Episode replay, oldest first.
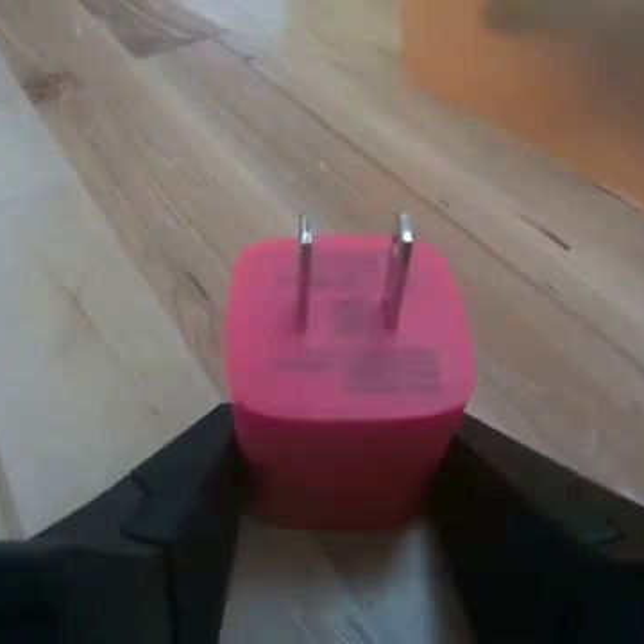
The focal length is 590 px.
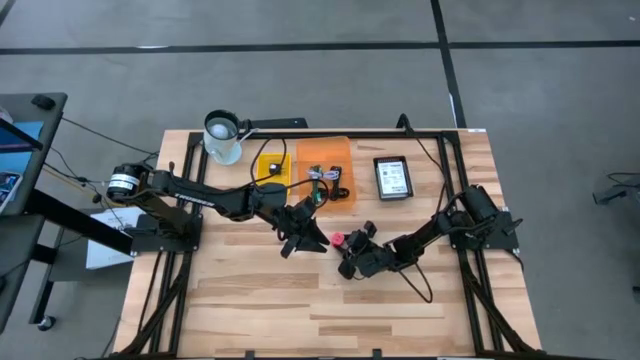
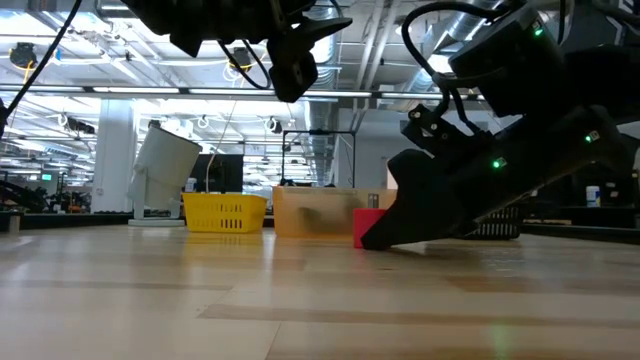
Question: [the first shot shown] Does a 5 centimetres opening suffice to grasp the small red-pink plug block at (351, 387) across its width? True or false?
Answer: true

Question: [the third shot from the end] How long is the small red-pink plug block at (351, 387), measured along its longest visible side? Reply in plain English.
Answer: At its longest, the small red-pink plug block at (351, 387) measures roughly 4.9 centimetres.

